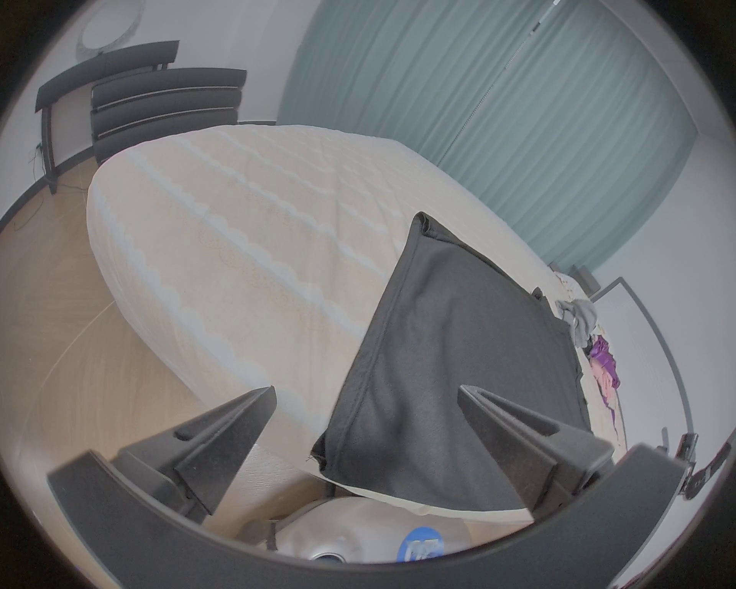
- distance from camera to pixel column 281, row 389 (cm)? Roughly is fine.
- Depth: 12 centimetres.
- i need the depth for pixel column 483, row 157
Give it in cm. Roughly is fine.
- I'd estimate 117 centimetres.
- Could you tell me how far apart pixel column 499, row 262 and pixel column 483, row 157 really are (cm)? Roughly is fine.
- Around 128 centimetres, point to point.
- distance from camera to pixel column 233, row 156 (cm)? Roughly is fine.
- Looks like 22 centimetres.
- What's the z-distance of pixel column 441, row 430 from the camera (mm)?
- 134 millimetres from the camera.
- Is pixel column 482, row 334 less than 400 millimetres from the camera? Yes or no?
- yes
